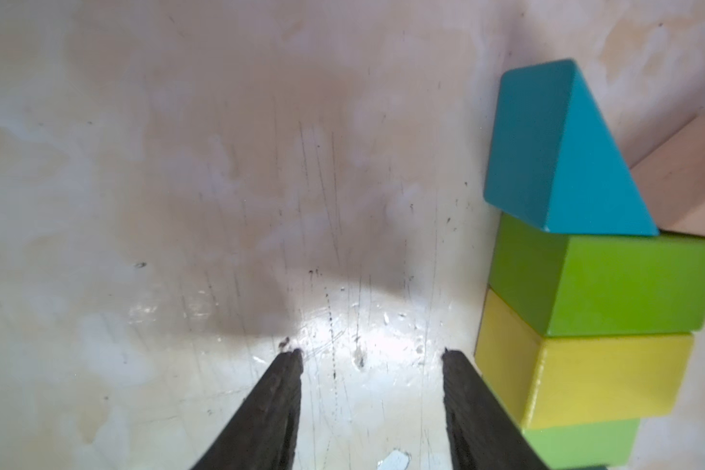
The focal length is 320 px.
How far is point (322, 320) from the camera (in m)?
0.109
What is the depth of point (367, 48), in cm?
9.4
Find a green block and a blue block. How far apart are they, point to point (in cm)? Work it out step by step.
Green block: pixel (579, 283), depth: about 9.1 cm
Blue block: pixel (560, 181), depth: about 8.4 cm
Offset across the image: about 2.9 cm
Depth offset = 9.1 - 8.4 = 0.7 cm
Total distance = sqrt(offset across the image^2 + depth offset^2) = sqrt(2.9^2 + 0.7^2) = 3.0 cm
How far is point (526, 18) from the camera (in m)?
0.102
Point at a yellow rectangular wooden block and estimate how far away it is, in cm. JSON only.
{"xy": [560, 380], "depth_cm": 9.7}
